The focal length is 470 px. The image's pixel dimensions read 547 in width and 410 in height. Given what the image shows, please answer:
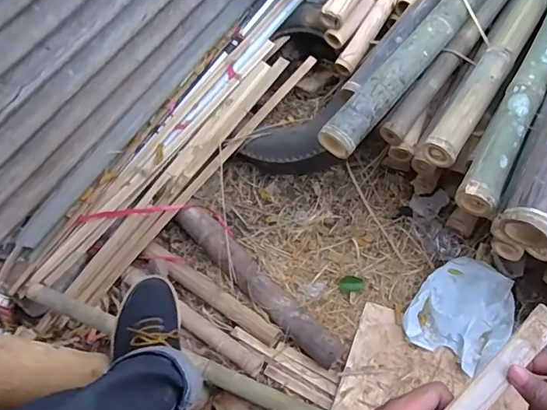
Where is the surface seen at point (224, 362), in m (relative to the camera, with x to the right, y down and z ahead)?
(-0.118, 0.421, 1.326)

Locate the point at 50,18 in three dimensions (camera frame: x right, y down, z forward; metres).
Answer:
(-0.489, -0.427, 1.193)

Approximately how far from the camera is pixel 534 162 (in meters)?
0.771

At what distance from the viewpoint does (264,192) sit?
152.6 cm

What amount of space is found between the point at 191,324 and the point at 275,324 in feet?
0.784

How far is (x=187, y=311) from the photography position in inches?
55.37

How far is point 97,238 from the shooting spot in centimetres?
145.8

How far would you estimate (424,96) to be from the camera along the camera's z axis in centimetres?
118.6

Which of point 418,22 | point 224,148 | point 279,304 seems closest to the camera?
point 418,22

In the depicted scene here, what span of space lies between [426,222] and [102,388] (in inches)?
43.41

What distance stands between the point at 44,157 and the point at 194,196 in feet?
1.273

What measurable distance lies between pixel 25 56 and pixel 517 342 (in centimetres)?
121.3

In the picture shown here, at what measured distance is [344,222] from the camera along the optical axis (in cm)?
143.0

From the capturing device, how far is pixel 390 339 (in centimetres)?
127.1

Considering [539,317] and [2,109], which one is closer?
[539,317]

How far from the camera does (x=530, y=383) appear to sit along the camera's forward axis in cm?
31.6

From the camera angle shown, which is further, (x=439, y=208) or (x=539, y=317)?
(x=439, y=208)

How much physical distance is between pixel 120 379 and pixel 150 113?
1.111 m

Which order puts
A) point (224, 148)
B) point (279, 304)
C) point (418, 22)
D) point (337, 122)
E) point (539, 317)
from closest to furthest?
point (539, 317) < point (337, 122) < point (418, 22) < point (279, 304) < point (224, 148)

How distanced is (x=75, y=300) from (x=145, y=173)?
15.36 inches

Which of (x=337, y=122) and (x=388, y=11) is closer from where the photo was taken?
(x=337, y=122)

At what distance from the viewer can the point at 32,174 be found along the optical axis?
52.86 inches

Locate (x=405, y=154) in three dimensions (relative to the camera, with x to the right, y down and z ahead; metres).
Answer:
(0.363, -0.138, 1.236)
